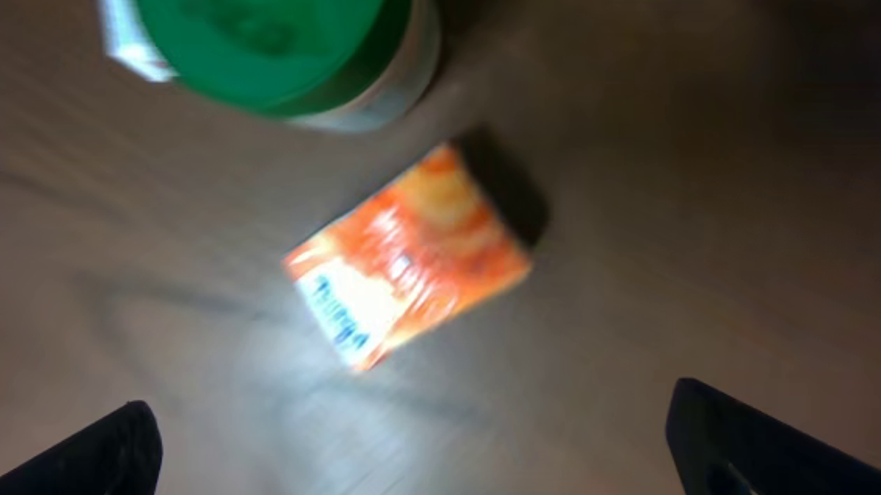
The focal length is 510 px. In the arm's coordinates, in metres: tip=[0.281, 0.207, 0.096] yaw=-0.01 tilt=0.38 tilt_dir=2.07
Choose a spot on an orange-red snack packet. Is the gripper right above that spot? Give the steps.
Orange-red snack packet: pixel (421, 254)
Spot straight below the gripper: (453, 312)
Error right in the image ≈ -0.008 m
Error up in the image ≈ 0.026 m
Image right, in the arm's axes = (cos(yaw), sin(yaw)) = (cos(-0.01), sin(-0.01)) = (1.000, -0.010)
Image up, in the arm's axes = (-sin(yaw), cos(yaw)) = (0.010, 1.000)
Move = error right × image right + error up × image up = -0.008 × (1.000, -0.010) + 0.026 × (0.010, 1.000) = (-0.008, 0.026) m
New position = tip + move = (0.281, 0.207) + (-0.008, 0.026) = (0.273, 0.233) m
Distance to move = √((-0.008)² + 0.026²) = 0.027 m
Lined up (within 0.02 m)? 0.027 ≥ 0.02, so no
